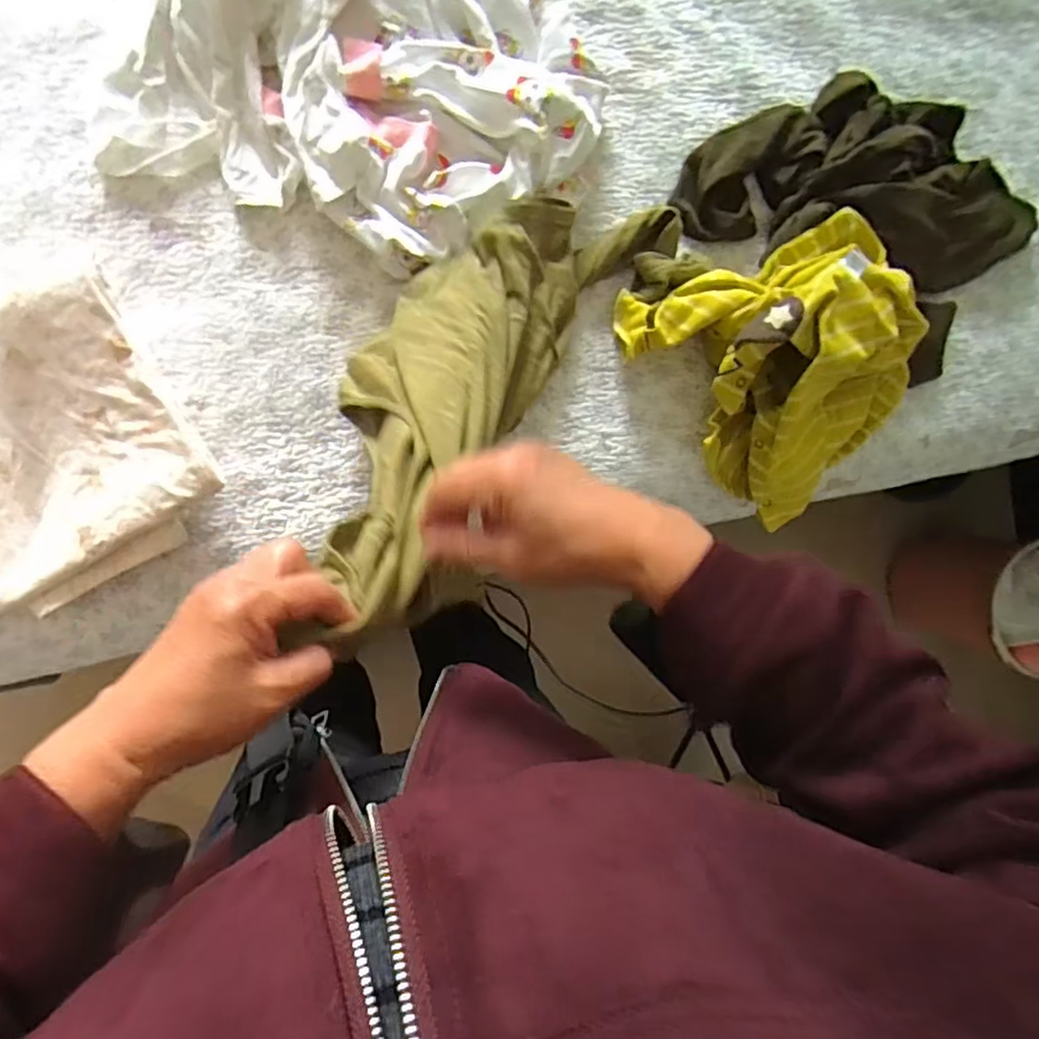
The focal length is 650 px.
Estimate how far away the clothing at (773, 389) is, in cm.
63.0
